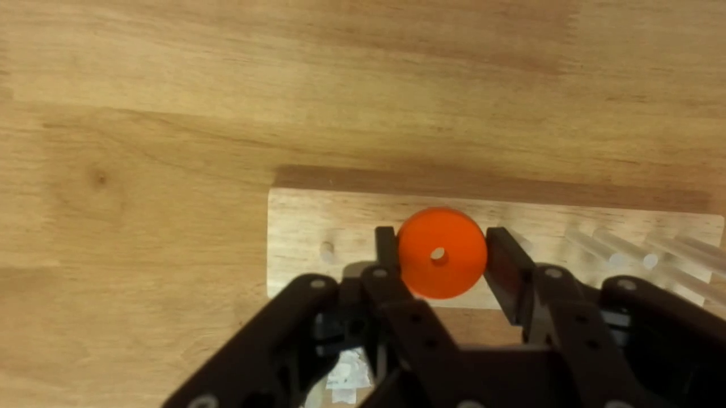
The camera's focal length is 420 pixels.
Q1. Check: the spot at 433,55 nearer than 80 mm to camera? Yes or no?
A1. No.

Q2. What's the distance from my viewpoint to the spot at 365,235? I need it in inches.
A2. Somewhere near 7.5 in.

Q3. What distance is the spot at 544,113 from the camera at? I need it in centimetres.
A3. The camera is 19.4 cm from the spot at 544,113.

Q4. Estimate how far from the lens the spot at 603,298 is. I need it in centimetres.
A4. The depth is 11.9 cm.

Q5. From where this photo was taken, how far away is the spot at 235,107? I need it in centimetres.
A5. Around 18.6 cm.

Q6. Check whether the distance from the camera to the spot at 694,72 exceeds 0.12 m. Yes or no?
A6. Yes.

